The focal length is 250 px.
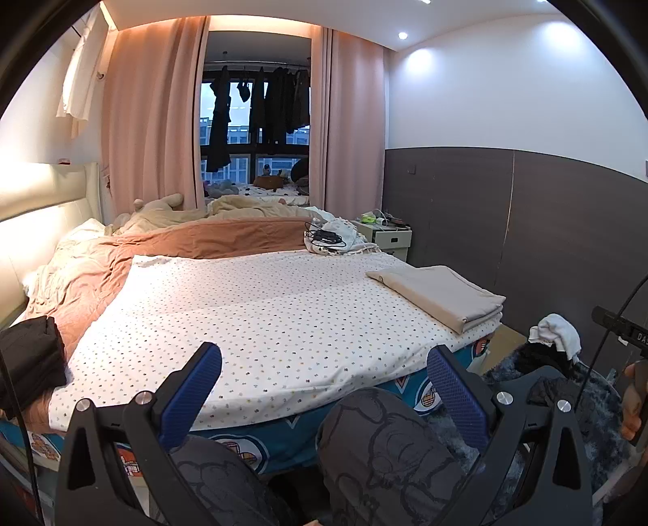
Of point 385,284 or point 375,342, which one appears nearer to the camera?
point 375,342

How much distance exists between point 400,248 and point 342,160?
0.877 metres

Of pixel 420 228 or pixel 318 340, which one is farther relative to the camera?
pixel 420 228

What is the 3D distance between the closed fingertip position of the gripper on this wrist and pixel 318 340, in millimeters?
425

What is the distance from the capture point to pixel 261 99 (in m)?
1.975

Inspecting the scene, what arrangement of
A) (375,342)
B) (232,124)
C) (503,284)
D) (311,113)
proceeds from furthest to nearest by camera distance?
(232,124)
(311,113)
(503,284)
(375,342)

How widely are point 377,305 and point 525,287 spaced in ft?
3.863

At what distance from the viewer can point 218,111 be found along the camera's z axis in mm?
1766

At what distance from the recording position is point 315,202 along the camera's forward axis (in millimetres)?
1969

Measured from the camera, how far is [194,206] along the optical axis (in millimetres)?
1641

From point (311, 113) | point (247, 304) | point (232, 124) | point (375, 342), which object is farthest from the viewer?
point (232, 124)

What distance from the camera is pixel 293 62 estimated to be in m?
1.815

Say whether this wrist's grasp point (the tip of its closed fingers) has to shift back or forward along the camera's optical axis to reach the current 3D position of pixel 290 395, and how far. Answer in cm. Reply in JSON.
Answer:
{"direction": "forward", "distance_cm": 26.9}

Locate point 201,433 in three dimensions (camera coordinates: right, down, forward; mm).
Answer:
(-223, 295, 356)

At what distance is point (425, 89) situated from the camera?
5.046 feet

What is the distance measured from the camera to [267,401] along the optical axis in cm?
38.4

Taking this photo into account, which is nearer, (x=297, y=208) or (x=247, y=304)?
(x=247, y=304)

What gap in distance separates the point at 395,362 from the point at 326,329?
0.592ft

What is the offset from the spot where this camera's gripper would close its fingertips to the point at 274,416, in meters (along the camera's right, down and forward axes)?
(-0.084, 0.221, 0.265)

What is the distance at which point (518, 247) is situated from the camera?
1.177 meters

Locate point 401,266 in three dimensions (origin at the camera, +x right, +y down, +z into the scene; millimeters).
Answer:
(350, -39, 1056)

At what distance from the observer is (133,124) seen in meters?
1.205

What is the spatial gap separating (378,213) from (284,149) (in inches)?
52.42

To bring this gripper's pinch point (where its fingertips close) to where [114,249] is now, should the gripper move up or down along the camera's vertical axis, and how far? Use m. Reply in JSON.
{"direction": "up", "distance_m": 0.155}

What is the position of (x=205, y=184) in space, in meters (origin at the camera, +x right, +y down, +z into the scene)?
(-1.079, -0.842, 2.036)

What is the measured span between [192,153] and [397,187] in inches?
68.22

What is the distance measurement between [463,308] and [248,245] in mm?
980
